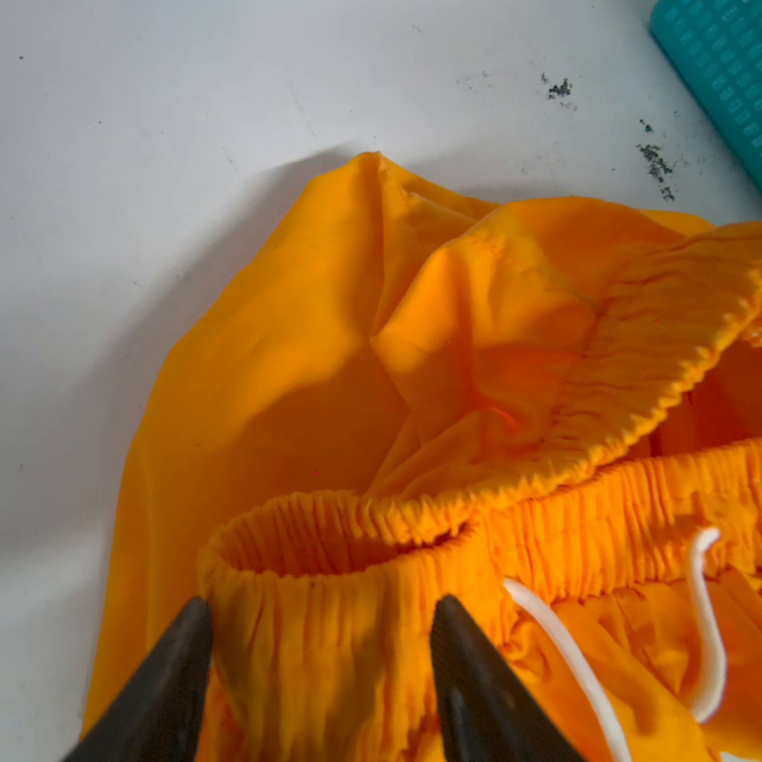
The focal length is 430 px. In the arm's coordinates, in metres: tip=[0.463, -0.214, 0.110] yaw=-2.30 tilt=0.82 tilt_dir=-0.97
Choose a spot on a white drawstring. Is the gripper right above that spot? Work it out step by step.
White drawstring: pixel (714, 665)
Spot straight below the gripper: (315, 618)
Error right in the picture ≈ 0.126 m
Error up in the picture ≈ -0.019 m
Picture right, in the arm's axes = (cos(yaw), sin(yaw)) = (cos(-2.30), sin(-2.30)) = (-0.666, -0.746)
Picture up, in the arm's axes = (-sin(yaw), cos(yaw)) = (0.746, -0.666)
Move = error right × picture right + error up × picture up = 0.126 × (-0.666, -0.746) + (-0.019) × (0.746, -0.666) = (-0.098, -0.081) m
New position = tip + move = (0.463, -0.214) + (-0.098, -0.081) = (0.365, -0.295) m
Length of the move = √((-0.098)² + (-0.081)²) = 0.127 m
Lined up (within 0.02 m)? 0.127 ≥ 0.02, so no
